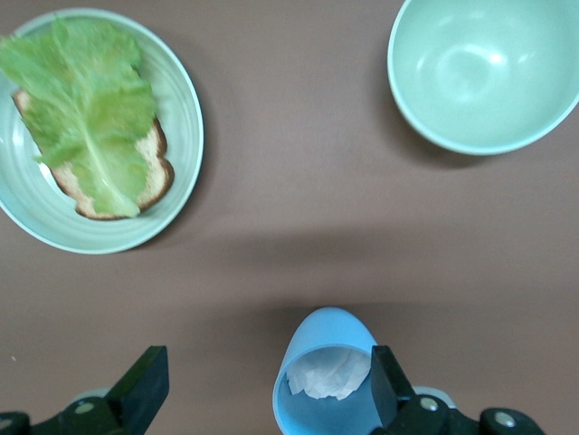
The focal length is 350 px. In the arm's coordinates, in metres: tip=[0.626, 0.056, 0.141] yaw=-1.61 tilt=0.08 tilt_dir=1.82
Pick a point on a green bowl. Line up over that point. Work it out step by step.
Green bowl: at (483, 72)
Going straight down, the gripper lands at: (294, 272)
Offset right in the image ≈ 0.156 m
Offset up in the image ≈ 0.164 m
Image right, in the arm's axes = (cos(yaw), sin(yaw)) = (cos(-1.61), sin(-1.61)) = (-0.039, -0.999)
Image up, in the arm's axes = (-sin(yaw), cos(yaw)) = (0.999, -0.039)
Move = offset right × image right + offset up × image up = 0.156 × (-0.039, -0.999) + 0.164 × (0.999, -0.039) = (0.158, -0.162) m
New position = tip + move = (0.626, 0.056) + (0.158, -0.162) = (0.784, -0.106) m
Length of the move = √(0.158² + (-0.162)²) = 0.226 m
Lined up to begin with (within 0.02 m)? 0.226 ≥ 0.02, so no
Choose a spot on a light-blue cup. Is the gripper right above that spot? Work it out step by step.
Light-blue cup: at (330, 326)
Going straight down, the gripper lands at: (294, 272)
Offset right in the image ≈ 0.031 m
Offset up in the image ≈ -0.024 m
Image right, in the arm's axes = (cos(yaw), sin(yaw)) = (cos(-1.61), sin(-1.61)) = (-0.039, -0.999)
Image up, in the arm's axes = (-sin(yaw), cos(yaw)) = (0.999, -0.039)
Move = offset right × image right + offset up × image up = 0.031 × (-0.039, -0.999) + (-0.024) × (0.999, -0.039) = (-0.025, -0.030) m
New position = tip + move = (0.626, 0.056) + (-0.025, -0.030) = (0.601, 0.026) m
Length of the move = √((-0.025)² + (-0.030)²) = 0.039 m
Lined up (within 0.02 m)? 0.039 ≥ 0.02, so no
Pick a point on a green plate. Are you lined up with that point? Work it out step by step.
Green plate: at (33, 199)
Going straight down, the gripper lands at: (294, 272)
Offset right in the image ≈ -0.231 m
Offset up in the image ≈ 0.071 m
Image right, in the arm's axes = (cos(yaw), sin(yaw)) = (cos(-1.61), sin(-1.61)) = (-0.039, -0.999)
Image up, in the arm's axes = (-sin(yaw), cos(yaw)) = (0.999, -0.039)
Move = offset right × image right + offset up × image up = -0.231 × (-0.039, -0.999) + 0.071 × (0.999, -0.039) = (0.080, 0.228) m
New position = tip + move = (0.626, 0.056) + (0.080, 0.228) = (0.706, 0.284) m
Length of the move = √(0.080² + 0.228²) = 0.242 m
Lined up (within 0.02 m)? 0.242 ≥ 0.02, so no
